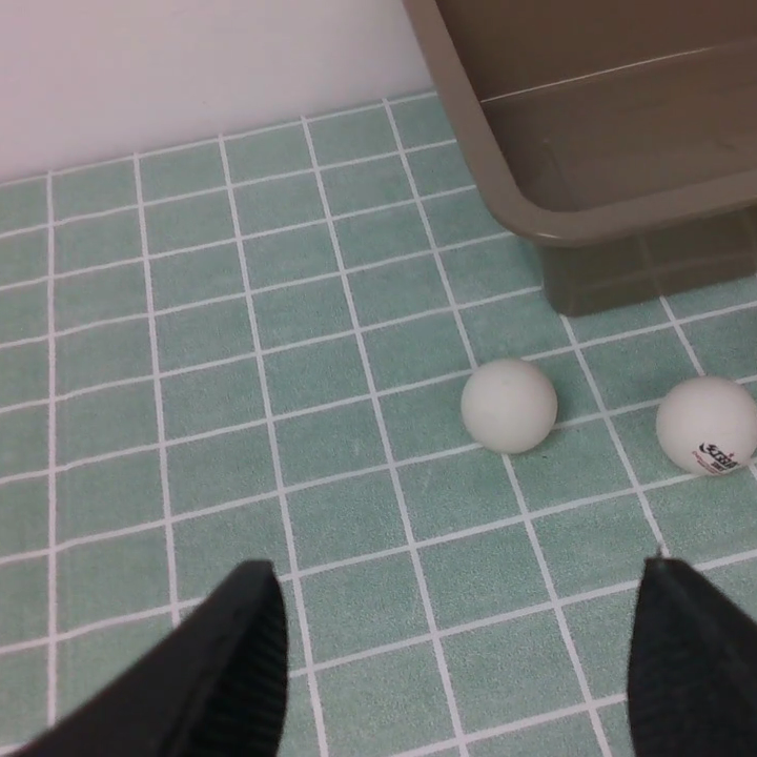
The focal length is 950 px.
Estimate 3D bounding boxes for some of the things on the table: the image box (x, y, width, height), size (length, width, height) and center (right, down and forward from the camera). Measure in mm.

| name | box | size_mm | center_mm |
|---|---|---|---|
| white ball | [462, 359, 96, 95] | [39, 28, 38] | [55, 15, 393] |

